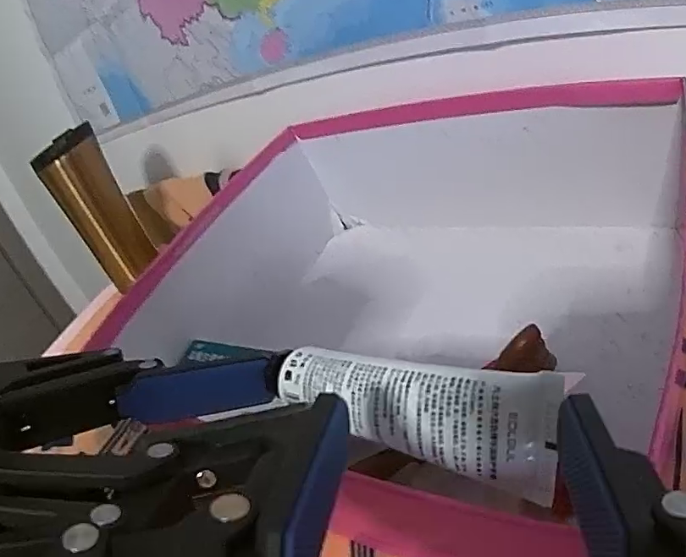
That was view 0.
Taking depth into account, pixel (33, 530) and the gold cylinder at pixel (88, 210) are 506 mm apart.
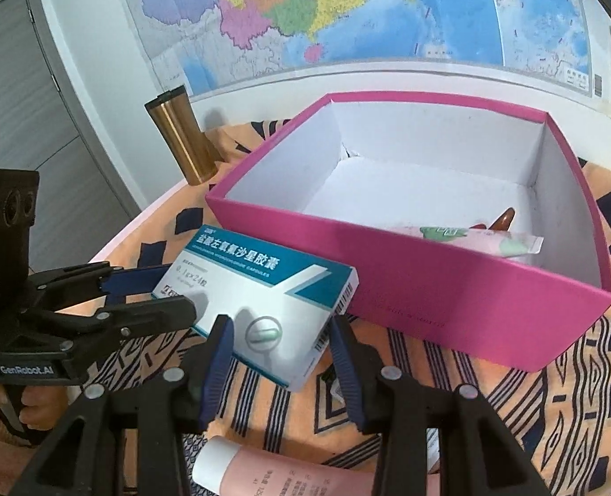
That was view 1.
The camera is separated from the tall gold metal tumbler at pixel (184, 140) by 435 mm.
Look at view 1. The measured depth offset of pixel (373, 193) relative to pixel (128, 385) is 117 mm.
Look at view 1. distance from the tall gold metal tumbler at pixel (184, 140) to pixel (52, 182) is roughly 1075 mm
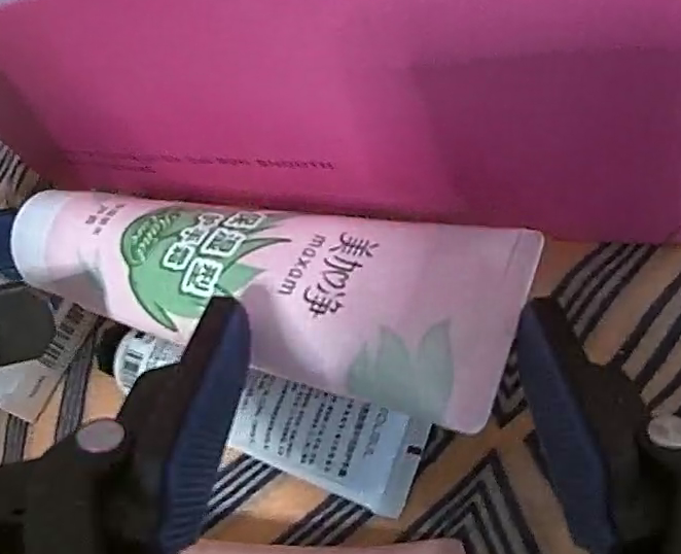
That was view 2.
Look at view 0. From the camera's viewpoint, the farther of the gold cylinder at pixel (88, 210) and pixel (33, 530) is the gold cylinder at pixel (88, 210).
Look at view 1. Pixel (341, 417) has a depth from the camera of 160 mm.
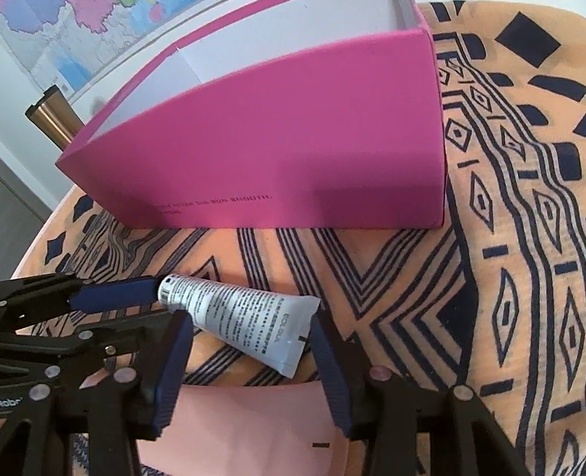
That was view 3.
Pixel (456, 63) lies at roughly 240 mm from the camera.
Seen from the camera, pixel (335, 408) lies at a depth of 77 mm.
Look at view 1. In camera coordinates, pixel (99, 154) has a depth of 1025 mm.
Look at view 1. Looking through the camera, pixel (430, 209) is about 276 mm away.
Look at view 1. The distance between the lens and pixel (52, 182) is 850 mm.
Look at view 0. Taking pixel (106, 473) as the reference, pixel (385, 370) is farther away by 37 mm.
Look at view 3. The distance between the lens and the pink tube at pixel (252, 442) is 101 mm.
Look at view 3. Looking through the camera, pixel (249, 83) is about 104 mm away.
